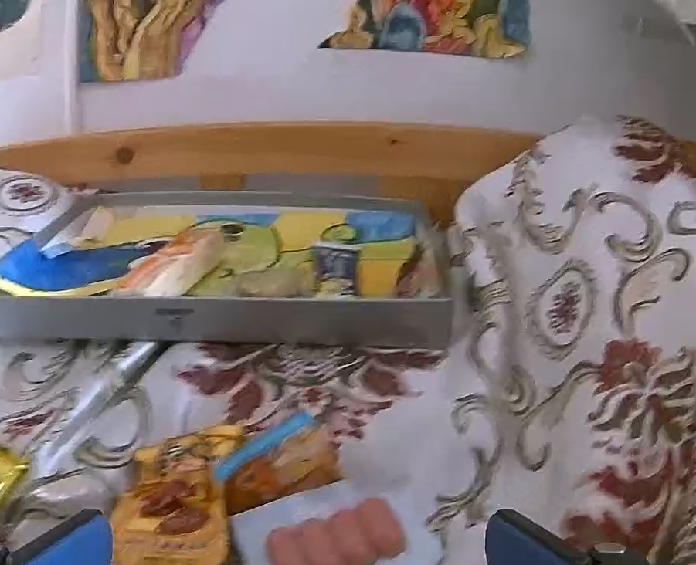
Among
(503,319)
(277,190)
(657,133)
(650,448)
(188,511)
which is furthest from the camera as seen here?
(277,190)

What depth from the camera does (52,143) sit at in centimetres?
58.1

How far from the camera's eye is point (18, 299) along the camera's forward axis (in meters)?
0.363

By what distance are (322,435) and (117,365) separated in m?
0.152

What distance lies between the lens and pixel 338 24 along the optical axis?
61.7cm

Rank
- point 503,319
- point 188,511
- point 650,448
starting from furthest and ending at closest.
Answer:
point 503,319 > point 188,511 > point 650,448

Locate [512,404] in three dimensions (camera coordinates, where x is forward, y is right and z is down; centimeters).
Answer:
(32.5, 9.7, 6.9)

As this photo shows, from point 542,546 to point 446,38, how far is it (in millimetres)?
622

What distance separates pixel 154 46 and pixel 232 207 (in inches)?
9.05

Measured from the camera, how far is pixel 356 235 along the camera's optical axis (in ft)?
1.878

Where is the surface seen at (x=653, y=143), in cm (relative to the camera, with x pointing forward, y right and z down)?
(42.6, 25.3, -12.3)

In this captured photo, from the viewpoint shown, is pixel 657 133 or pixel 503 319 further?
pixel 657 133

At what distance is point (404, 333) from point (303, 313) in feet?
0.217

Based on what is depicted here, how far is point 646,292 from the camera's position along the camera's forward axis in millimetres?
306

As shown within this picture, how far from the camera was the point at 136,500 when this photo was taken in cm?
26.2

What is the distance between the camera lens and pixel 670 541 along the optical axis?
7.48 inches

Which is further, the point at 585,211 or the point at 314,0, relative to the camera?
the point at 314,0

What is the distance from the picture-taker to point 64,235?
51.9cm

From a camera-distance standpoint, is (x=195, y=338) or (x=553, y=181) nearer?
(x=195, y=338)

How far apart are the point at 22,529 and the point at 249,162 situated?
428mm

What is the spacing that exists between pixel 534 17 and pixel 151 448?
0.609 meters

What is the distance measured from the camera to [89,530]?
10.4 cm

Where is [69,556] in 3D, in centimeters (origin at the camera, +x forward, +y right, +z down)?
(9.4, -5.4, 5.2)
